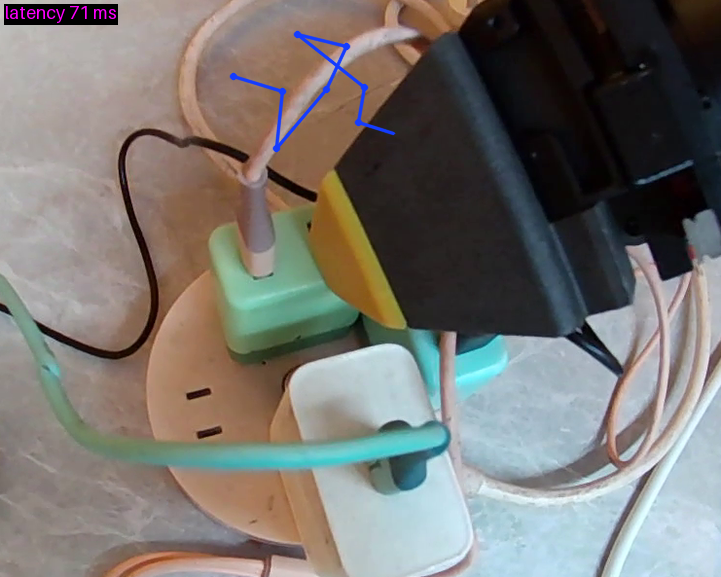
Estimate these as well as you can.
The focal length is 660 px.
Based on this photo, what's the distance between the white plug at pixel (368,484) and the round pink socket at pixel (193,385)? Approximately 3.1in.
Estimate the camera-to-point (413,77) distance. Approximately 4.6in.
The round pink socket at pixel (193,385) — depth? Approximately 7.8in.
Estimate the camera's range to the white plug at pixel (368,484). Approximately 5.5in.
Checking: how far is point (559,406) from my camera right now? Approximately 9.8in.
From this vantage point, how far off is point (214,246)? Approximately 6.5in.
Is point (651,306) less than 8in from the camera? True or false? False.
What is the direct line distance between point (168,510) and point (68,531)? Approximately 1.5in.
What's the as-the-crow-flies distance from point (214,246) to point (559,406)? Approximately 6.1in.
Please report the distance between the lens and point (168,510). Approximately 8.2in.
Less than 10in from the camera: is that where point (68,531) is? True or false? True.
